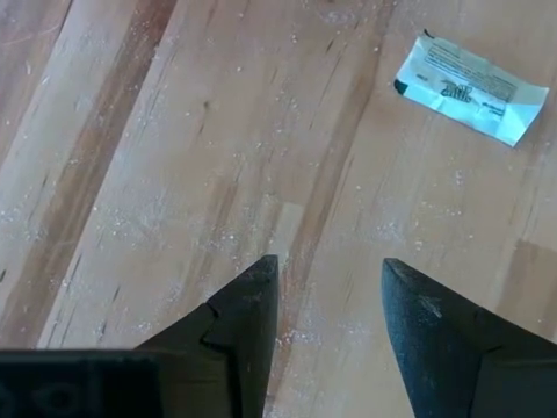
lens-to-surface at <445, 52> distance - 165 millimetres
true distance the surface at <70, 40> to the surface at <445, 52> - 169 millimetres
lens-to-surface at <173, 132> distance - 169 millimetres
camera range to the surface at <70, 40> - 174 millimetres
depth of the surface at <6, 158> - 170 millimetres
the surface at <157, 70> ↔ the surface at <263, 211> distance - 80 millimetres
